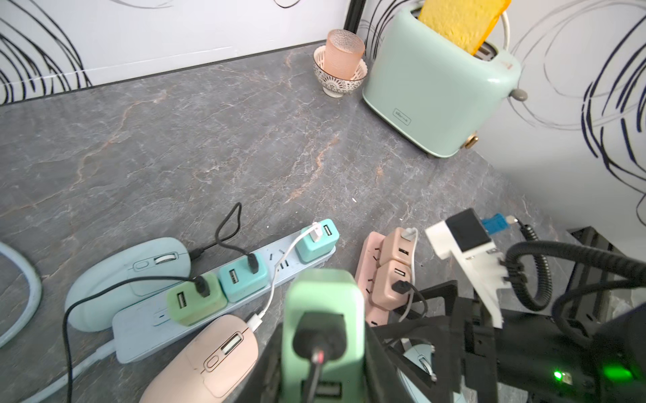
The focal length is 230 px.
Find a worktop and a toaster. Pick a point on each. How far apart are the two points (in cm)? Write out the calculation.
Worktop: pixel (209, 139), depth ~ 36.5 cm
Toaster: pixel (430, 94), depth ~ 38.7 cm
Offset in the image plane ~ 37.4 cm
Depth offset = 38.7 - 36.5 = 2.2 cm
Straight-line distance = sqrt(offset in the image plane**2 + depth offset**2) = sqrt(37.4**2 + 2.2**2) = 37.5 cm
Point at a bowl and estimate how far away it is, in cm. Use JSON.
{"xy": [336, 87], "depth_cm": 44.6}
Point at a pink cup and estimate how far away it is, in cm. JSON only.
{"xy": [345, 52], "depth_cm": 41.5}
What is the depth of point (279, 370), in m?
0.073
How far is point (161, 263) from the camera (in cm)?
23.7
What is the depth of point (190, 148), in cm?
34.9
